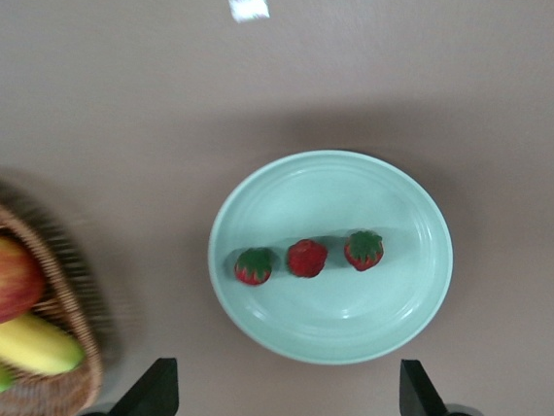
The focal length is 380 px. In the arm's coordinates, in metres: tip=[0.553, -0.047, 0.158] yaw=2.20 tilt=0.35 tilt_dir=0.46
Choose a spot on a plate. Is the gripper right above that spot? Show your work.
Plate: at (330, 187)
Spot straight below the gripper: (313, 217)
Offset right in the image ~ 0.014 m
Offset up in the image ~ 0.026 m
Image right, in the arm's axes = (cos(yaw), sin(yaw)) = (cos(2.20), sin(2.20)) = (-0.589, 0.808)
Image up, in the arm's axes = (-sin(yaw), cos(yaw)) = (-0.808, -0.589)
Move = offset right * image right + offset up * image up = 0.014 * (-0.589, 0.808) + 0.026 * (-0.808, -0.589) = (-0.029, -0.004) m
New position = tip + move = (0.553, -0.047) + (-0.029, -0.004) = (0.524, -0.051) m
Distance to move = sqrt((-0.029)**2 + (-0.004)**2) = 0.029 m
Lined up (within 0.02 m)? 0.029 >= 0.02, so no
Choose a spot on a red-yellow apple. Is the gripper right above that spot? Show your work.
Red-yellow apple: at (16, 278)
Spot straight below the gripper: (313, 217)
Offset right in the image ~ -0.237 m
Offset up in the image ~ -0.035 m
Image right, in the arm's axes = (cos(yaw), sin(yaw)) = (cos(2.20), sin(2.20)) = (-0.589, 0.808)
Image up, in the arm's axes = (-sin(yaw), cos(yaw)) = (-0.808, -0.589)
Move = offset right * image right + offset up * image up = -0.237 * (-0.589, 0.808) + (-0.035) * (-0.808, -0.589) = (0.168, -0.171) m
New position = tip + move = (0.553, -0.047) + (0.168, -0.171) = (0.721, -0.218) m
Distance to move = sqrt(0.168**2 + (-0.171)**2) = 0.240 m
Lined up (within 0.02 m)? 0.240 >= 0.02, so no
